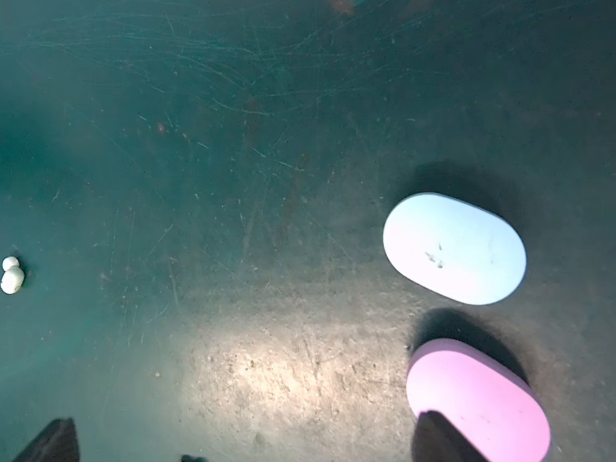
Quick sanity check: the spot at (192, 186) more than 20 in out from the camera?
no
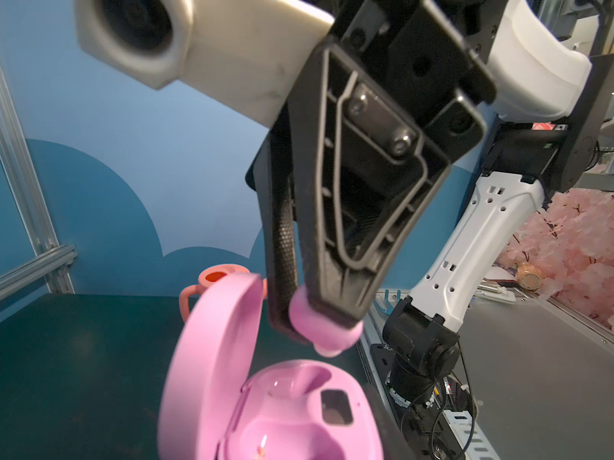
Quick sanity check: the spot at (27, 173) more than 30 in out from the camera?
no
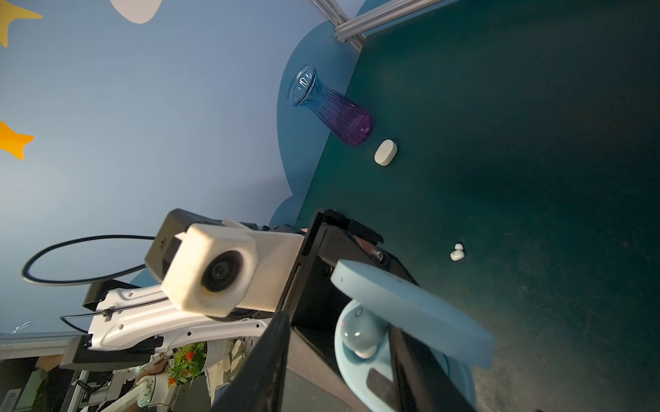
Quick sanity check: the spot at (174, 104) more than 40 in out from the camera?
no
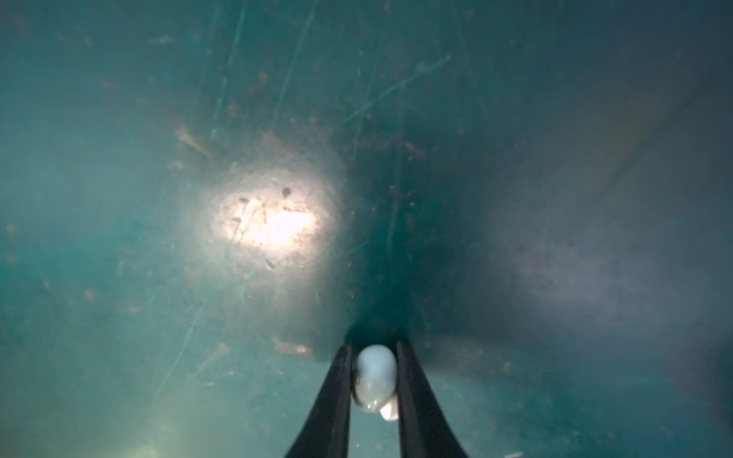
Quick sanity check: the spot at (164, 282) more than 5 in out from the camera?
no
